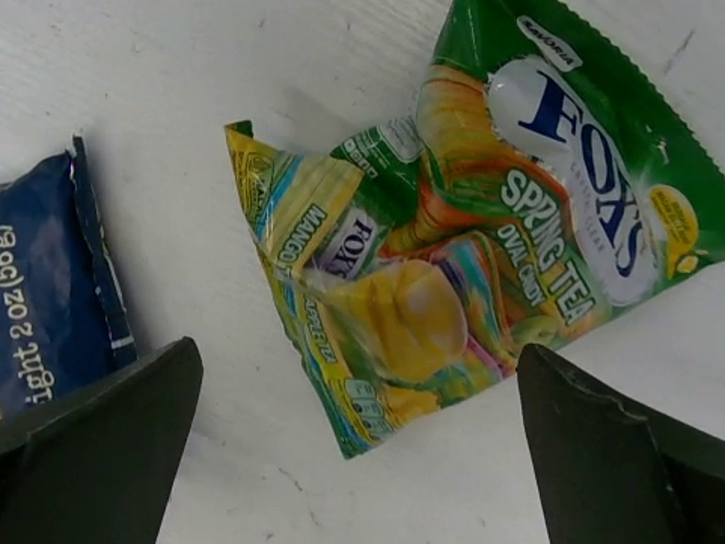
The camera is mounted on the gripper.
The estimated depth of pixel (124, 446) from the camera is 10.7cm.
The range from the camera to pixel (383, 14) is 20.1cm.
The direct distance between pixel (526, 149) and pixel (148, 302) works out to 16.7cm.
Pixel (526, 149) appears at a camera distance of 16.3cm.
